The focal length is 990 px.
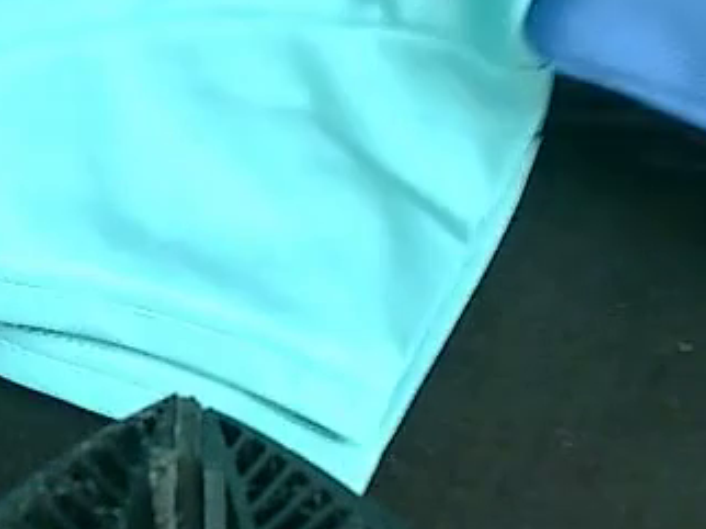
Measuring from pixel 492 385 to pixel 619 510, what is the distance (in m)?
0.049

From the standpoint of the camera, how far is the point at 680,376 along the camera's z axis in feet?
0.852

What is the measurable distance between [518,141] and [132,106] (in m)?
0.088

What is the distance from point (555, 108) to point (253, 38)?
7.2cm

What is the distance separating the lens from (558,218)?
0.807 ft

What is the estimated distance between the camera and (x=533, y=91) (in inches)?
8.95

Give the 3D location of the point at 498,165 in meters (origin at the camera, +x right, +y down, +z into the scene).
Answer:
(0.033, -0.023, 0.234)

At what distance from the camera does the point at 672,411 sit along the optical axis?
0.262 meters

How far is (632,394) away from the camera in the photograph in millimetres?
259

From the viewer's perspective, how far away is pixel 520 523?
26.4 cm

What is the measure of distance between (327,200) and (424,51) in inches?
1.58

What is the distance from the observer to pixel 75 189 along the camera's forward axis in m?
0.223

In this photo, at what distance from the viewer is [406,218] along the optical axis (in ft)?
0.779

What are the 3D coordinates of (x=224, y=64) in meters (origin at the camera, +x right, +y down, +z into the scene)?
(-0.029, -0.045, 0.225)

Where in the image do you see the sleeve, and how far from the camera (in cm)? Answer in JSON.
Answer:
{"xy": [215, 198], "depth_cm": 23.0}
